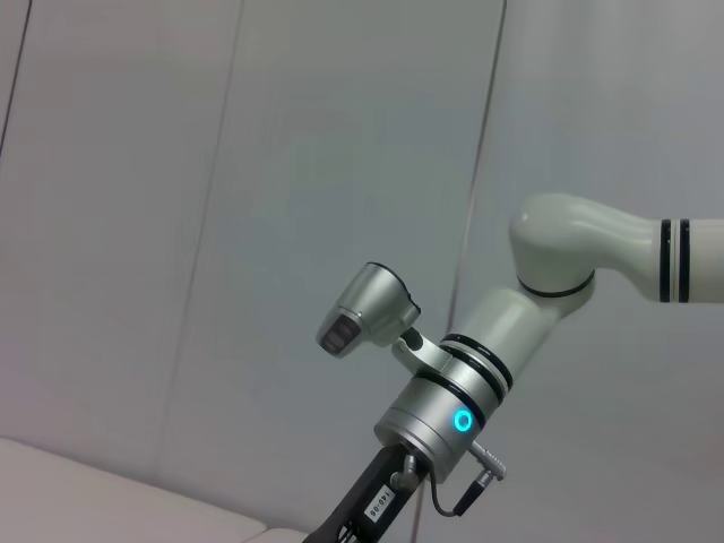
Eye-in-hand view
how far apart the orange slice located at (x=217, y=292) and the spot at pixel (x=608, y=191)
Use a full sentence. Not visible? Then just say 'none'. none
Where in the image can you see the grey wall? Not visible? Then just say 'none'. (x=169, y=225)
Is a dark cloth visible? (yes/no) no
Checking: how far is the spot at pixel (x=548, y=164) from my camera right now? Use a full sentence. The camera sees the spot at pixel (x=548, y=164) at a depth of 77.8 cm.
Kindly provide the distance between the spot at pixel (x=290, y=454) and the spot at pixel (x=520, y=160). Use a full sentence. The spot at pixel (x=290, y=454) and the spot at pixel (x=520, y=160) sit about 45.0 cm from each other.
